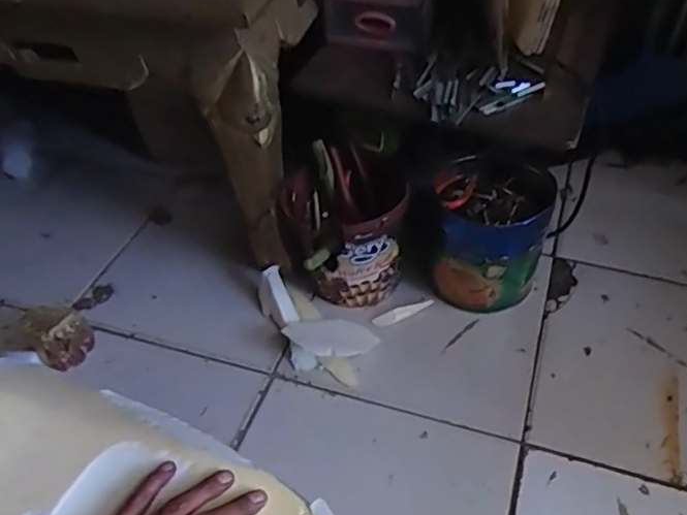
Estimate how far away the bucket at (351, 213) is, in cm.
75.5
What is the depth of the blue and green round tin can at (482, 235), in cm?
75.9
